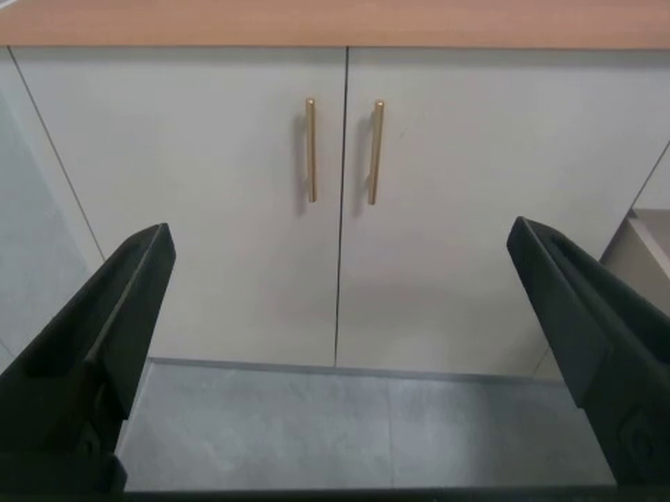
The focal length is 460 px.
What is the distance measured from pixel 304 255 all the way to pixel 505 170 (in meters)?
0.314

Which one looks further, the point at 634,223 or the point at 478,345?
the point at 478,345

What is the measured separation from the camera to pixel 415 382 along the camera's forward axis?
1.038 meters

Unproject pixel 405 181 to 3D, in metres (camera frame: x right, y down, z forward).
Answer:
(0.094, -0.092, 0.616)

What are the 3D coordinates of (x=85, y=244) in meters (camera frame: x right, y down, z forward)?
(-0.400, -0.010, 0.709)

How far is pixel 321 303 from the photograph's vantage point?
0.798 meters

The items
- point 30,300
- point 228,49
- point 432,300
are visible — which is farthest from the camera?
point 432,300

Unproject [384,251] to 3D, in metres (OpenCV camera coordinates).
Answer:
(0.076, 0.002, 0.707)

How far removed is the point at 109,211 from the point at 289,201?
0.274 metres

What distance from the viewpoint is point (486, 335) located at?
844 millimetres

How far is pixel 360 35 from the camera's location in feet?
1.571

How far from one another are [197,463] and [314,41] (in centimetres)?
80.7

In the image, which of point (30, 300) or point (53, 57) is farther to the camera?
point (30, 300)

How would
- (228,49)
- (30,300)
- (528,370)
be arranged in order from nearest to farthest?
(228,49), (30,300), (528,370)

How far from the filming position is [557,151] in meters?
0.576

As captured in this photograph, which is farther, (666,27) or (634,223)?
(634,223)

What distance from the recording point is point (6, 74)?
0.524 metres

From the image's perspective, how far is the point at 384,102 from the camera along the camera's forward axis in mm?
537

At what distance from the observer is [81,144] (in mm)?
584

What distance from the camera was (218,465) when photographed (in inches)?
34.98

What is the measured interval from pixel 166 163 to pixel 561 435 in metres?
0.928

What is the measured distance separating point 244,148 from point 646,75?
46.4 cm

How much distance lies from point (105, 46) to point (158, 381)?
0.751m
